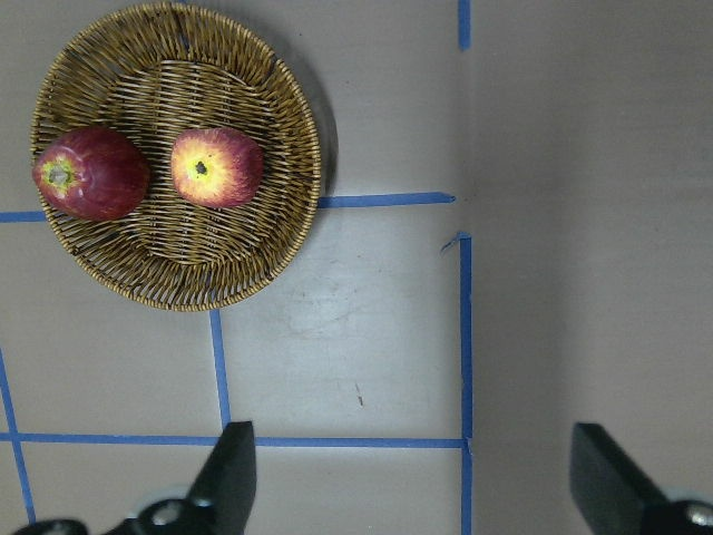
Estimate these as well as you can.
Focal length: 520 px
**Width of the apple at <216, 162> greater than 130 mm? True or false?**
False.

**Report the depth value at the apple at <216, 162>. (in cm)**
39.5 cm.

